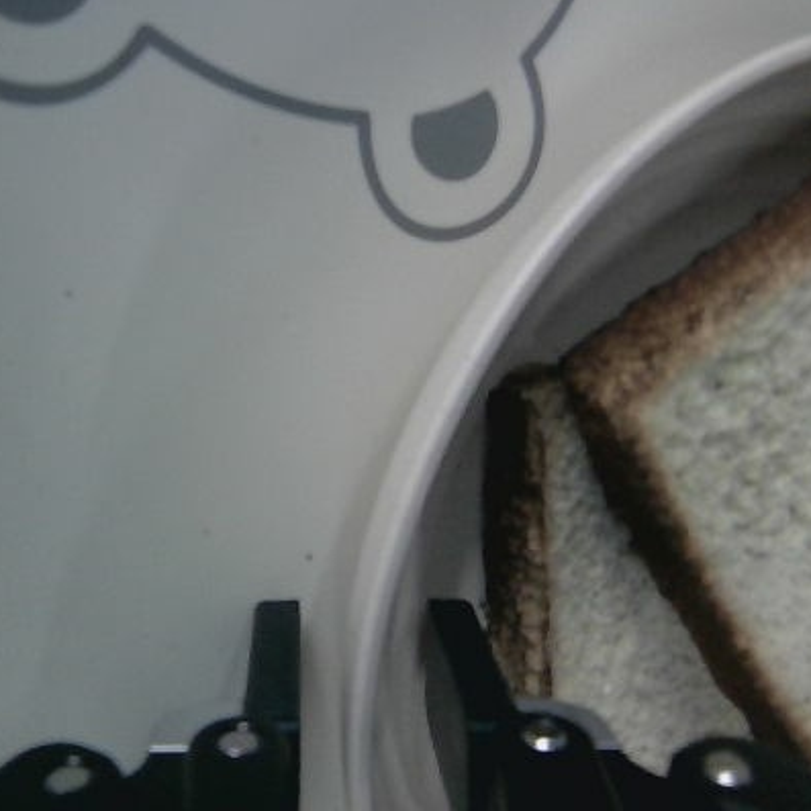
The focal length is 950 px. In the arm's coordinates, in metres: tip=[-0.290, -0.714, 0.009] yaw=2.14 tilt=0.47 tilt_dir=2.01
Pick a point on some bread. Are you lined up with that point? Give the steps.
Bread: at (754, 403)
Where the gripper would land: (359, 664)
Gap right in the image ~ 0.045 m
Gap up in the image ~ 0.047 m
Image right, in the arm's axes = (cos(yaw), sin(yaw)) = (cos(2.14), sin(2.14)) = (-0.539, 0.842)
Image up, in the arm's axes = (-sin(yaw), cos(yaw)) = (-0.842, -0.539)
Move = gap right * image right + gap up * image up = 0.045 * (-0.539, 0.842) + 0.047 * (-0.842, -0.539) = (-0.064, 0.013) m
New position = tip + move = (-0.290, -0.714) + (-0.064, 0.013) = (-0.354, -0.701) m
Length of the move = sqrt((-0.064)**2 + 0.013**2) = 0.065 m
Lined up (within 0.02 m)? 0.065 >= 0.02, so no
